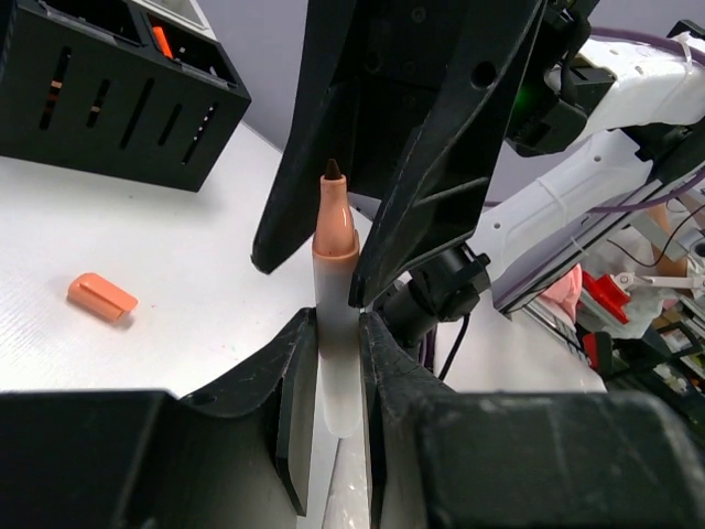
The estimated distance from the surface at x=365, y=298 to the surface at x=678, y=229 is 83.8cm.
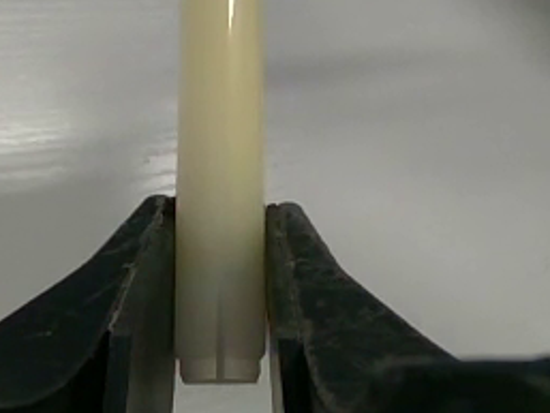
The estimated distance from the surface at x=161, y=358 to the surface at x=484, y=268 is 27.7cm.
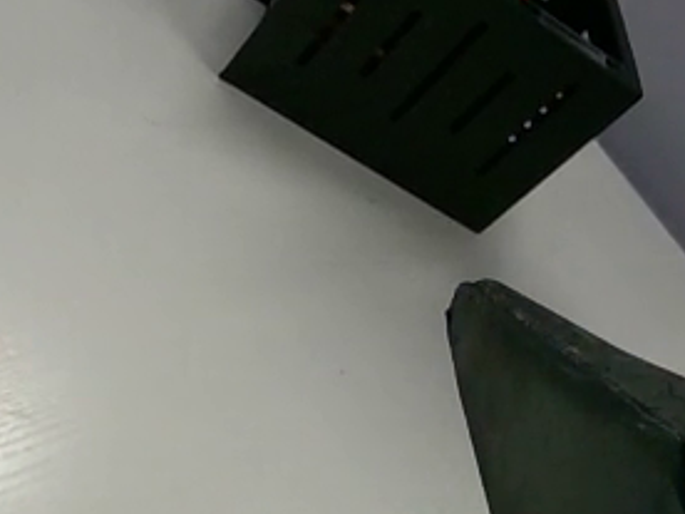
The estimated distance from the surface at x=214, y=492 to the surface at x=18, y=160 is 16.4cm.
